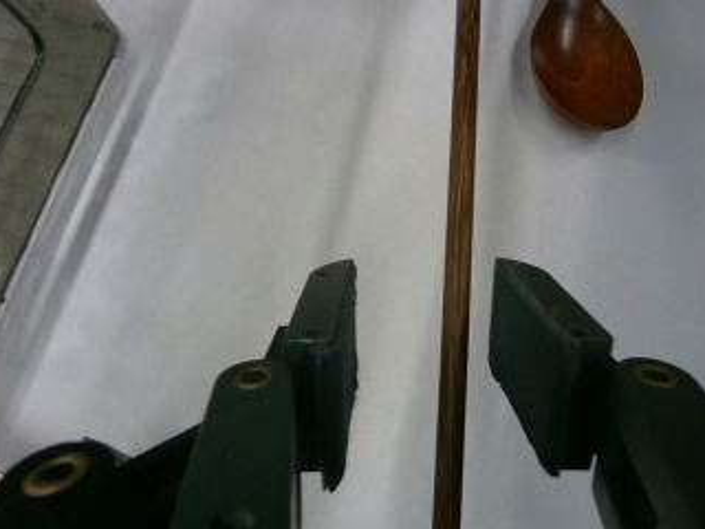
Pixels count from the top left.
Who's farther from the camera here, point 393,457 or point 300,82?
point 300,82
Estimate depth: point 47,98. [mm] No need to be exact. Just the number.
186
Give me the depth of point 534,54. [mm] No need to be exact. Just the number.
183
